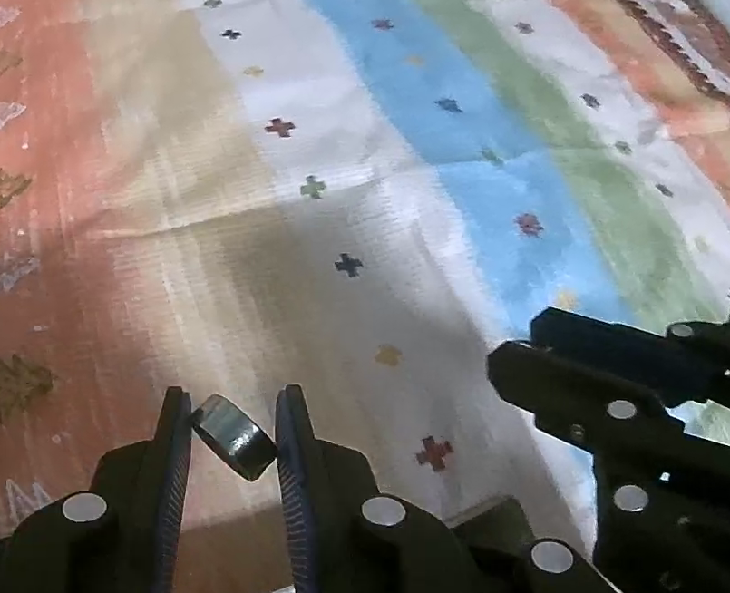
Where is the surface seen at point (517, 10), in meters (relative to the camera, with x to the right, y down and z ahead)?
(0.189, -0.314, 0.559)

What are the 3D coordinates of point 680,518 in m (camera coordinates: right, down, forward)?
(0.061, 0.040, 0.086)

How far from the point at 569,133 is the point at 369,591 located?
45.4 cm

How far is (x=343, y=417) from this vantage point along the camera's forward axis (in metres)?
0.273

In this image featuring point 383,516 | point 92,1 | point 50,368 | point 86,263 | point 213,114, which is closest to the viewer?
point 383,516

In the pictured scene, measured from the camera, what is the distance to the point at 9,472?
20.3 cm

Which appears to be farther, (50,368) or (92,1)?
(92,1)

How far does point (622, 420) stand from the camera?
0.381 feet

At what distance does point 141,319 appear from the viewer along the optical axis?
0.266 metres

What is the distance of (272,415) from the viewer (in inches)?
10.30

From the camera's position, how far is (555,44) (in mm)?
538

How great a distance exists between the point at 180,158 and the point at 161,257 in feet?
0.249

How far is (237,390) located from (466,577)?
0.209 metres

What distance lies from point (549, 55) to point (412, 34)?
6.29 inches

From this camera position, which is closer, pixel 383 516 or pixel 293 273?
pixel 383 516

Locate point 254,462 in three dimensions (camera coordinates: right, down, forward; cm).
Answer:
(-2.3, 3.6, 11.4)

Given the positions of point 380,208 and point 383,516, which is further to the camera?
point 380,208

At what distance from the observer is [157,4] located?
1.321ft

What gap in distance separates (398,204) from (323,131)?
0.247 feet

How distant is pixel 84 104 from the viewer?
1.076 ft

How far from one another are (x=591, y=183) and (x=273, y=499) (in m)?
0.340

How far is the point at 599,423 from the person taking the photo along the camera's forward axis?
119 millimetres

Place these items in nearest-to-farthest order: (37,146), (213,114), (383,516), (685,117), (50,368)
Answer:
(383,516), (50,368), (37,146), (213,114), (685,117)
